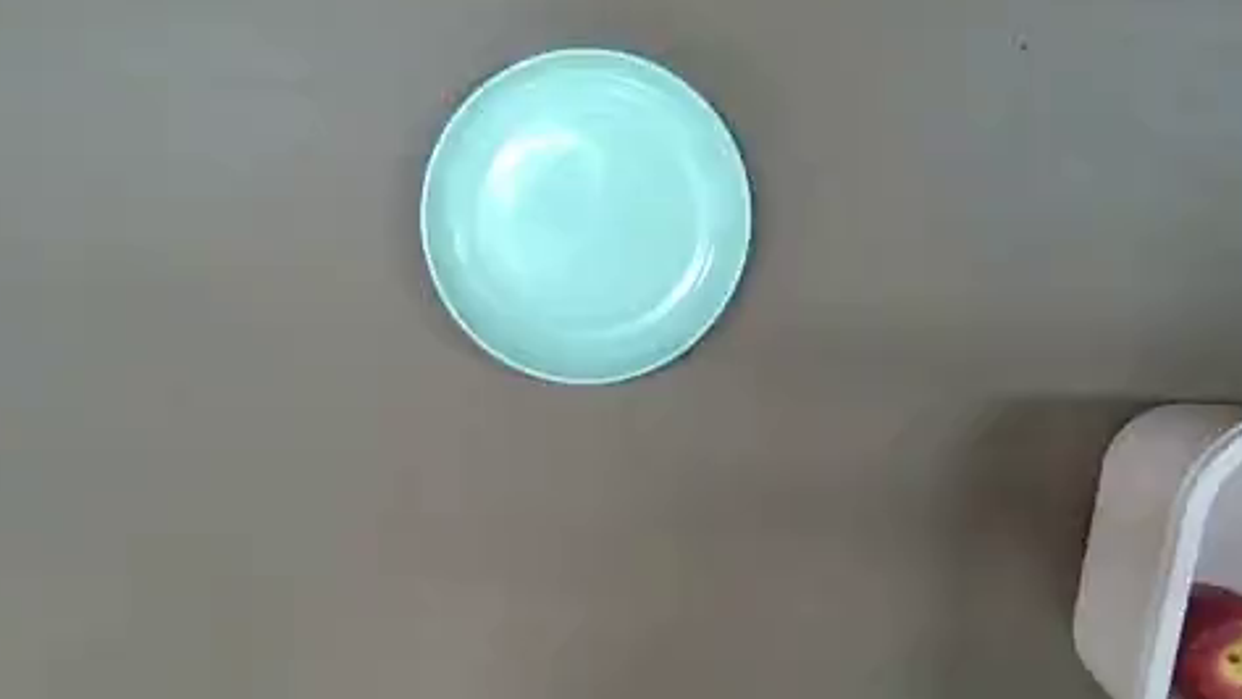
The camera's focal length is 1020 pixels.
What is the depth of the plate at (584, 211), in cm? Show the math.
True size ≈ 19.9 cm
Edge pixels: (585, 51), (585, 382)
Apparent size = 382 - 51 = 331 px
Distance from the camera = focal length × true size / apparent size = 1020 × 19.9 / 331 = 61.3 cm
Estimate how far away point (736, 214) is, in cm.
61.9
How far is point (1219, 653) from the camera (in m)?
0.630
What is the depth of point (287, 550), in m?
0.687
